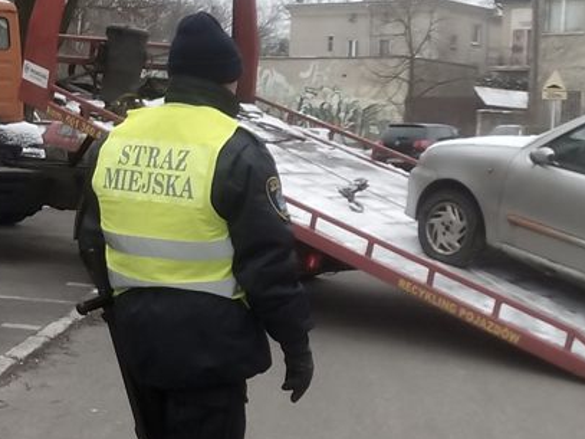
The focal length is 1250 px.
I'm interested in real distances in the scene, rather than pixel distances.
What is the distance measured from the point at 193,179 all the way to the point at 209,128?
7.0 inches

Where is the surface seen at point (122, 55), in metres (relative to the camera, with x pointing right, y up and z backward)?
(-1.74, 1.69, -13.24)

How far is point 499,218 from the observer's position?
9.76 meters

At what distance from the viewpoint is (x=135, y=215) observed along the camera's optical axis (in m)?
3.93

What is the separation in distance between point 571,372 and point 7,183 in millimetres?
6489

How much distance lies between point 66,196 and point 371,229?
3.45 m

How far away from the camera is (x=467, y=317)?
874cm

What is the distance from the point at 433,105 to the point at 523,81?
5.03m

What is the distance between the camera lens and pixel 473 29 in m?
69.0

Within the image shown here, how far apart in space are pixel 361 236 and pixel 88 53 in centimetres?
586

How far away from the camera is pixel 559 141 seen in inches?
375

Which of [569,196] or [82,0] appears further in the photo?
[82,0]

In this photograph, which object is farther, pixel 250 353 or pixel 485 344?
pixel 485 344

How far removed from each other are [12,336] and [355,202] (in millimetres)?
3307

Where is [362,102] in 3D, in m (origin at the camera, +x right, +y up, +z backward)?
(2.99, 4.92, -53.18)

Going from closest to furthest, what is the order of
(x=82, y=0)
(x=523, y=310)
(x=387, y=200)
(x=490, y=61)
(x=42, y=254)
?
(x=523, y=310) → (x=387, y=200) → (x=42, y=254) → (x=82, y=0) → (x=490, y=61)

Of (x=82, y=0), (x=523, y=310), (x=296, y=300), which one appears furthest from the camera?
(x=82, y=0)

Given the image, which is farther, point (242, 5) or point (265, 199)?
point (242, 5)

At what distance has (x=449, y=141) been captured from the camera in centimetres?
1042

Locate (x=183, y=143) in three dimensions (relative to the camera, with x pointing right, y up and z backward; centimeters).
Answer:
(-33, 23, -390)

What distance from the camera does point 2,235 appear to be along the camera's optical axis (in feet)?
50.3

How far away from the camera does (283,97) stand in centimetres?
5147

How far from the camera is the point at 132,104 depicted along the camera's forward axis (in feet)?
36.1
